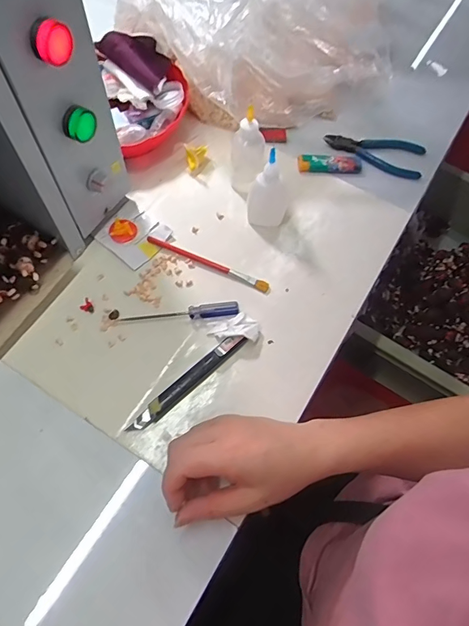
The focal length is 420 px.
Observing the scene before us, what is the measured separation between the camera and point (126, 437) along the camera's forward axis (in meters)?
0.387

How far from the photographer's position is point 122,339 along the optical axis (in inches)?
16.83

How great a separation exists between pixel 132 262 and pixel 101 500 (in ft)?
0.786

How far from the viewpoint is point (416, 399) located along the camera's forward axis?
0.695m

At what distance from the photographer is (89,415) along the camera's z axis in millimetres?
393

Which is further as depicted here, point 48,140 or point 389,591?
point 48,140

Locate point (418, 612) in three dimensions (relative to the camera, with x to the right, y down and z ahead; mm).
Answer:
(108, 176, 249)

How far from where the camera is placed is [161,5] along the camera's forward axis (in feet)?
1.465

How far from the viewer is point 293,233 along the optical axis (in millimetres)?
495

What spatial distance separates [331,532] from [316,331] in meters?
0.223

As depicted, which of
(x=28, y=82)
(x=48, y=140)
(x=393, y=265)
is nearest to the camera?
(x=28, y=82)

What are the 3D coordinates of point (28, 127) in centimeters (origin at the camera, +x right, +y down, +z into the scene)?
(-16.0, -14.3, 32.7)

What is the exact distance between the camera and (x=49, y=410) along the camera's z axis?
39.3cm

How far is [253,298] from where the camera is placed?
17.47 inches

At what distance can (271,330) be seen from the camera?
0.436 metres

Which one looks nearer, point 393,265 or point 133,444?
point 133,444

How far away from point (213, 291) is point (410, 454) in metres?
0.244

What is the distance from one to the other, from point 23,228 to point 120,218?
10.1cm

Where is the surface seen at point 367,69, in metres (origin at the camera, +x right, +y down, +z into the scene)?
(0.149, -0.272, 0.473)

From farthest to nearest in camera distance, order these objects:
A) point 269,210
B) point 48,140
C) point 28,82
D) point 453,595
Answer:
point 269,210 > point 48,140 > point 28,82 > point 453,595

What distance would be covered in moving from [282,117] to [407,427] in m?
0.343

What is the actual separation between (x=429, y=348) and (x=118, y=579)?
0.596m

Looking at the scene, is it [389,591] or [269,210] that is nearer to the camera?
[389,591]
